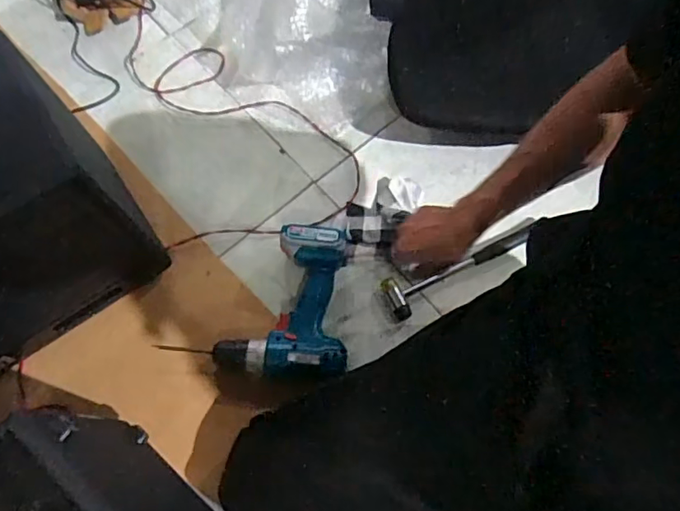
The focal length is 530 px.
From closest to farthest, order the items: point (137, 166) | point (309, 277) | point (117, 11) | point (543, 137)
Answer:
point (543, 137)
point (309, 277)
point (137, 166)
point (117, 11)

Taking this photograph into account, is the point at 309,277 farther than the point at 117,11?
No

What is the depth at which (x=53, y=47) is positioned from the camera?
0.921m

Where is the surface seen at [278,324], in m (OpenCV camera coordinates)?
(-0.089, 0.100, 0.763)

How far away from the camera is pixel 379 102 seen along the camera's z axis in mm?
875

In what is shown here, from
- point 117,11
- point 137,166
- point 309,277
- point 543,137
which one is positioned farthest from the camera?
point 117,11

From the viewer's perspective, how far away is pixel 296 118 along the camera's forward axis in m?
0.868

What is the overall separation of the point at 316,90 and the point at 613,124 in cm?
52.5

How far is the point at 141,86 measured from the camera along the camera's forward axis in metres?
0.894

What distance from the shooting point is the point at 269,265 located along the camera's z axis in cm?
79.5

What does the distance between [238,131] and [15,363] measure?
1.547ft

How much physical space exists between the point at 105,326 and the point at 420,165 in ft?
1.729

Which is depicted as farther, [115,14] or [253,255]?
[115,14]

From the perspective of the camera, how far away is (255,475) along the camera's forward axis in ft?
1.953

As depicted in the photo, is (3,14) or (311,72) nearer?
(311,72)

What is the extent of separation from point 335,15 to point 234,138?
11.19 inches

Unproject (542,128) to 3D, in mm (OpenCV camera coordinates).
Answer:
(192, -121, 501)

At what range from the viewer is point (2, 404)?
73.8 cm

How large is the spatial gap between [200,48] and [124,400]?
1.925ft

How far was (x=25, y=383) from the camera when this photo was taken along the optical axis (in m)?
0.743

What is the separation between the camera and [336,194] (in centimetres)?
83.2

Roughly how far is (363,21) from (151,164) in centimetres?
44.0

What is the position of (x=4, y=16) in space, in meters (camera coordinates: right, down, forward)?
(-0.603, -0.430, 0.947)
